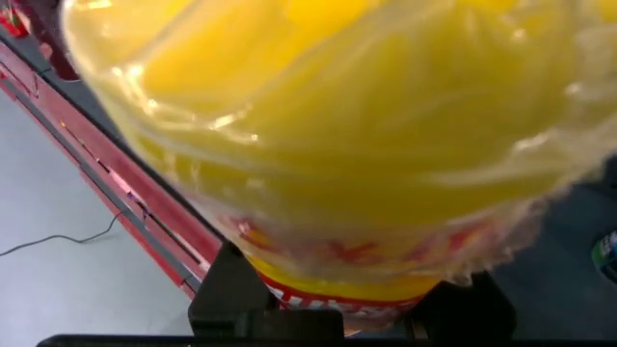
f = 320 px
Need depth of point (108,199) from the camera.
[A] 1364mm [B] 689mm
[A] 1364mm
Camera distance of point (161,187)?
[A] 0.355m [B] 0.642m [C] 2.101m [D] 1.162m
[A] 0.355m
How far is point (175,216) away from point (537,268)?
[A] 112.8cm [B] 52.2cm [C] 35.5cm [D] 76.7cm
[C] 35.5cm
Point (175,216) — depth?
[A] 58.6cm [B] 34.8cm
[B] 34.8cm
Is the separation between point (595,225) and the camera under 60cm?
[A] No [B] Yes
[B] Yes
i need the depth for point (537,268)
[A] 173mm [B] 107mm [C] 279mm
[C] 279mm
